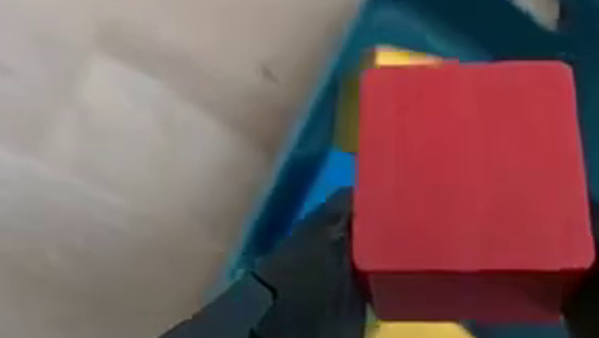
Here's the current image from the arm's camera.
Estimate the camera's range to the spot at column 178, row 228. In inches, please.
8.1 inches

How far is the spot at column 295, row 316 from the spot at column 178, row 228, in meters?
0.142 meters

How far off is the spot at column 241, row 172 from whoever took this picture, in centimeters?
21.5 centimeters

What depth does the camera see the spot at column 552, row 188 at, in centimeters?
8.1 centimeters

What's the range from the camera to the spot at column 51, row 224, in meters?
0.195 meters

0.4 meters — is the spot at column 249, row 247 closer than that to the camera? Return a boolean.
true

